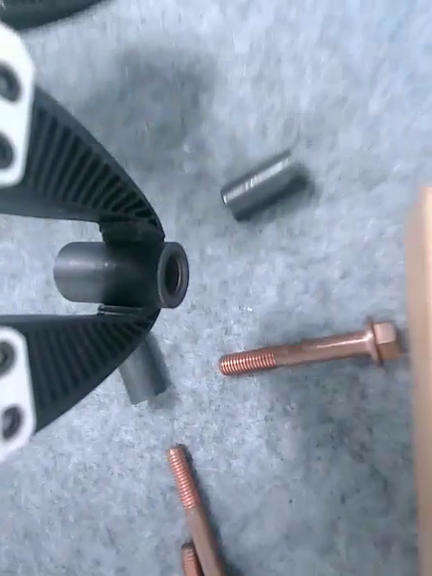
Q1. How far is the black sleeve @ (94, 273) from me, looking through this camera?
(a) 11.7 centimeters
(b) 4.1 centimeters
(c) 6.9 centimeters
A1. a

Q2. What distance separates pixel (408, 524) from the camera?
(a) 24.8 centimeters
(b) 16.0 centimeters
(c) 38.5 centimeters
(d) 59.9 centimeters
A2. b

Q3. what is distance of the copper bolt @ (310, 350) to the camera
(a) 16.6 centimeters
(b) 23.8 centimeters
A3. a

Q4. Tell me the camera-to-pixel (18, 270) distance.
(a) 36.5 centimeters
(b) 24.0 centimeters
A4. b

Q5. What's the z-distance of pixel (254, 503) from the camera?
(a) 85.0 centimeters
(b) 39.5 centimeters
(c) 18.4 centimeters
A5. c

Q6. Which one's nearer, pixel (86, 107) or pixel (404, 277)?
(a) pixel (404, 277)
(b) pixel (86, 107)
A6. a

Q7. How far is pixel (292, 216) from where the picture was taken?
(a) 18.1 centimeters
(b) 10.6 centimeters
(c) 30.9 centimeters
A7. a

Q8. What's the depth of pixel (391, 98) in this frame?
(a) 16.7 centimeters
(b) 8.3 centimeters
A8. a

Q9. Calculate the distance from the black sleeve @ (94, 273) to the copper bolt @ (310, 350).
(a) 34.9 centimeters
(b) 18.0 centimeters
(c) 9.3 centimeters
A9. c

